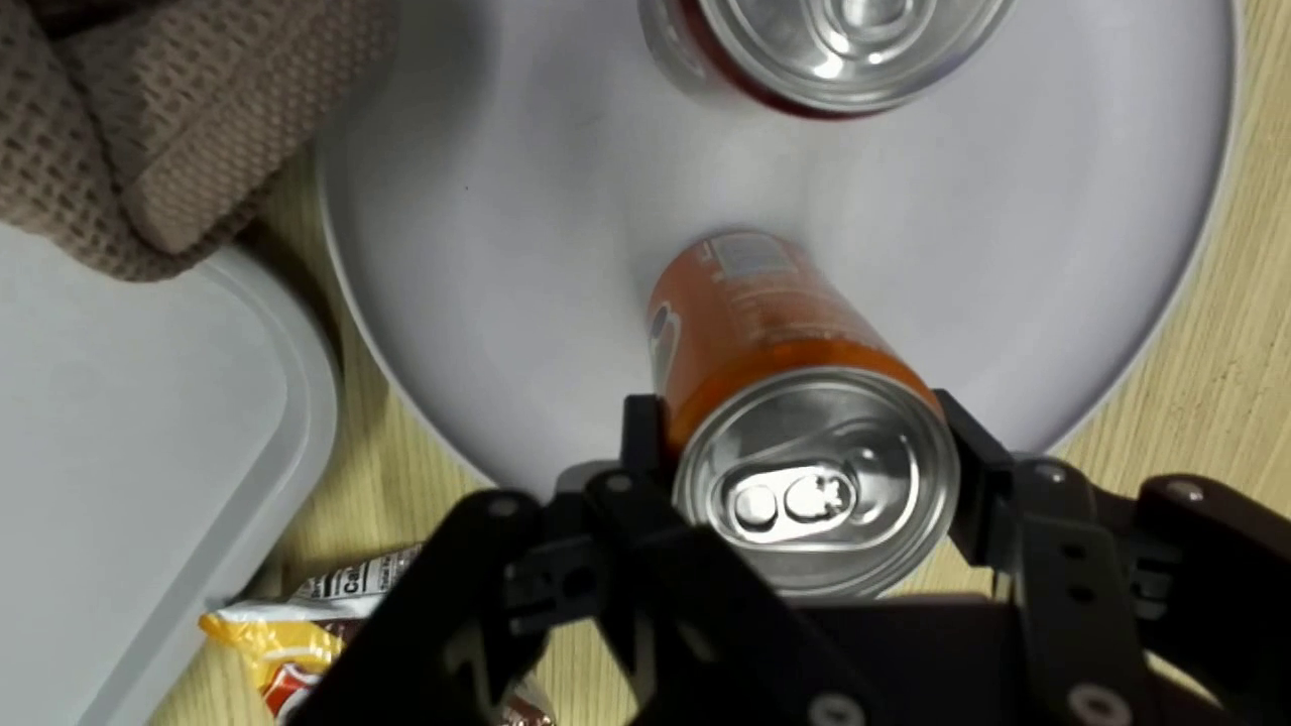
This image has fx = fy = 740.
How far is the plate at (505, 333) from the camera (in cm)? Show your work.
Physical span ≈ 26.4 cm
Edge pixels: (329, 247), (1198, 247)
Span in pixels = 1198 - 329 = 869 px
Depth = focal length * physical span / span in pixels = 740 * 26.4 / 869 = 22.5 cm
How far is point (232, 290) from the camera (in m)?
0.222
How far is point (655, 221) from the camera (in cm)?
22.6
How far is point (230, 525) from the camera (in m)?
0.246
